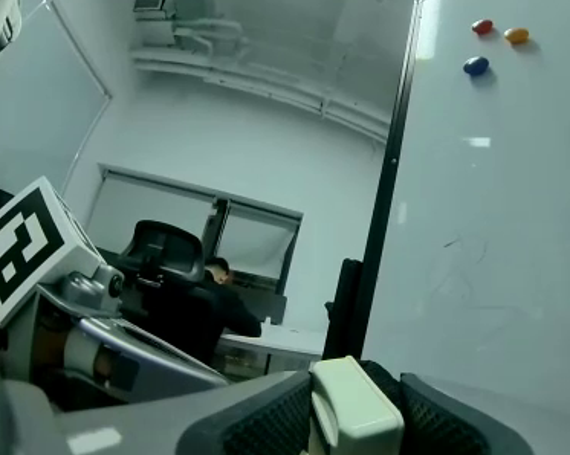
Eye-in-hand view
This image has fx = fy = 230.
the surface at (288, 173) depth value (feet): 7.4
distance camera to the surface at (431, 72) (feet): 0.8
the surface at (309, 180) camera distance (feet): 7.4
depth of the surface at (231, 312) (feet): 4.3
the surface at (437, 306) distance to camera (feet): 0.5
